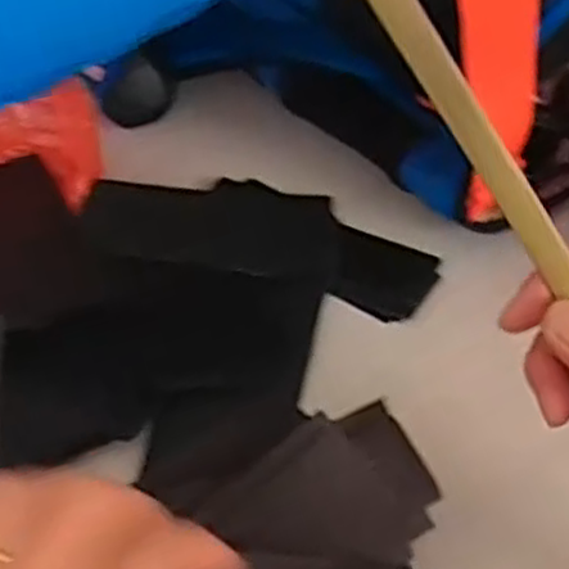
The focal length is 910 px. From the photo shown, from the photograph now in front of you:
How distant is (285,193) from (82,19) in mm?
177

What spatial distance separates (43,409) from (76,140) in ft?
0.636

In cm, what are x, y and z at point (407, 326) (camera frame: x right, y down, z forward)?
(7.1, 2.4, 51.6)

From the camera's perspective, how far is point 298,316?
1.705ft

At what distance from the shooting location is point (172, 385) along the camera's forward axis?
484mm

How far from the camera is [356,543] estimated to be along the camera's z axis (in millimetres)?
384

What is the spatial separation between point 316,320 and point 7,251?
181mm

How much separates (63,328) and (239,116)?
21.8 centimetres

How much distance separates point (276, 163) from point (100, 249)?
0.139 meters

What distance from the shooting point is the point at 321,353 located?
19.95 inches

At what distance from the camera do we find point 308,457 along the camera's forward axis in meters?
0.389

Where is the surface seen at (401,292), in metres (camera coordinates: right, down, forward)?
(0.069, 0.005, 0.531)

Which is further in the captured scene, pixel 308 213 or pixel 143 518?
pixel 308 213

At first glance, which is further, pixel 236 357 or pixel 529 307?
pixel 236 357

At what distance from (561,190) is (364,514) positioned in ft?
0.900

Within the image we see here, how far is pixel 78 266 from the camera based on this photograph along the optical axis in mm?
524

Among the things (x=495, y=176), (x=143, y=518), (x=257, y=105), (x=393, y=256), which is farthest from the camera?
(x=257, y=105)

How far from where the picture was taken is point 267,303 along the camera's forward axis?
20.45 inches

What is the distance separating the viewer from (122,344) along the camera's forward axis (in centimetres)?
49.5

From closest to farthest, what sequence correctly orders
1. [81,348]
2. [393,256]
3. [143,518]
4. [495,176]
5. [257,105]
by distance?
[143,518] < [495,176] < [81,348] < [393,256] < [257,105]

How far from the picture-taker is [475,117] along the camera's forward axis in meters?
0.291

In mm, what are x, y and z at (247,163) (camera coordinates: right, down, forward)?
(-24, -81, 612)

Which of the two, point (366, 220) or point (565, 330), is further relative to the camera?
point (366, 220)
